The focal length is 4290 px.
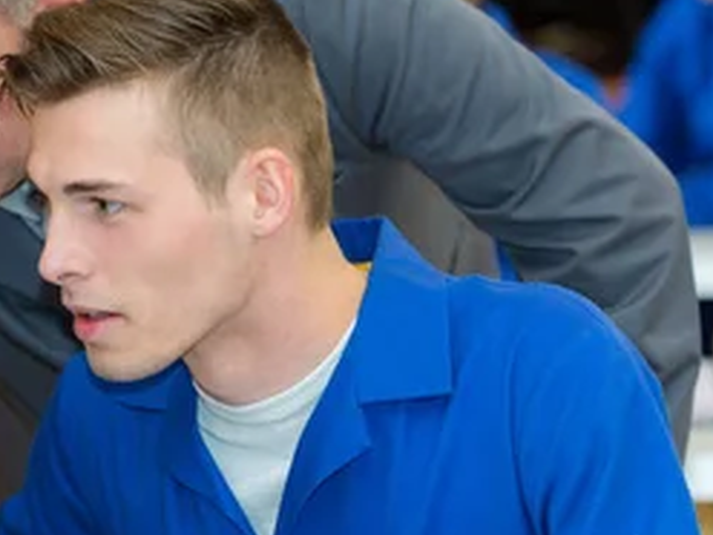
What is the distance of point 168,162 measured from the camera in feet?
8.31

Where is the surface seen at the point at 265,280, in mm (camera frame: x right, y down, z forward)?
(-55, 8, 2621)

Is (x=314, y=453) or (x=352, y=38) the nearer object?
(x=314, y=453)

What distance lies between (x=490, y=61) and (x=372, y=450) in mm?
835

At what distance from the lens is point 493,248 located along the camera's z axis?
4245 mm

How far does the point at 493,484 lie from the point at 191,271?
0.23 m

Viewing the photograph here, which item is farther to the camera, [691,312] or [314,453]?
[691,312]

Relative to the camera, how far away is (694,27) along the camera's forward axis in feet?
25.5

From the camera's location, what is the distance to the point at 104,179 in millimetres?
2510

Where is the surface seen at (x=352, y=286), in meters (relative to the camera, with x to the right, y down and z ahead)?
(0.00, 0.01, 2.70)

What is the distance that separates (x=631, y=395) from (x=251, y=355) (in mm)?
262

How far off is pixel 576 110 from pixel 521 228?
0.11 metres

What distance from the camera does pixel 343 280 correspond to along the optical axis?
2.68m

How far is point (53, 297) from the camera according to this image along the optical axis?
3.46 m

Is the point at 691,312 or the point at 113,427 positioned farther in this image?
the point at 691,312

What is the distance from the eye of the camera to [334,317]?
266cm

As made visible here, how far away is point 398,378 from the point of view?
8.55ft

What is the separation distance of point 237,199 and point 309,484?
7.1 inches

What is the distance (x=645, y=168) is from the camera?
11.5 feet

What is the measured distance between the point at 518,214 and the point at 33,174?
0.98 meters

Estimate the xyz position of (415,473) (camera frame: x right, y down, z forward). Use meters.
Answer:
(0.04, 0.13, 2.62)
